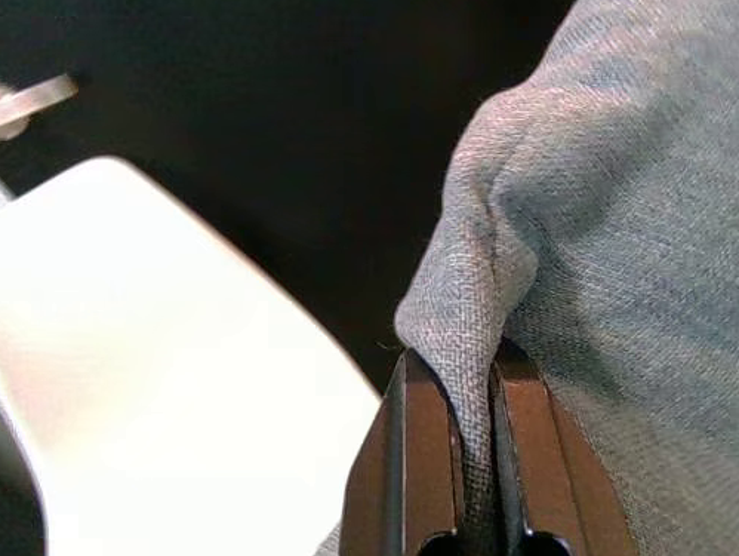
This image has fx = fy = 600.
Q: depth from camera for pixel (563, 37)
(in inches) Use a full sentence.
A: Measured from the camera, pixel (563, 37) is 5 in away.
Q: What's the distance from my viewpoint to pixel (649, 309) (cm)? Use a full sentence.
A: Along the camera's viewing axis, pixel (649, 309) is 10 cm out.
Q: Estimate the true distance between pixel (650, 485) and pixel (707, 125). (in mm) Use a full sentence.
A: The direct distance between pixel (650, 485) and pixel (707, 125) works out to 66 mm.
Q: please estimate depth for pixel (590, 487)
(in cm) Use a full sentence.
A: The camera sees pixel (590, 487) at a depth of 7 cm.
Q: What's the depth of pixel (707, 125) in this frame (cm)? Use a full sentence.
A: The depth of pixel (707, 125) is 11 cm.
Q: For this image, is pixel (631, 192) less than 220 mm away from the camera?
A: yes
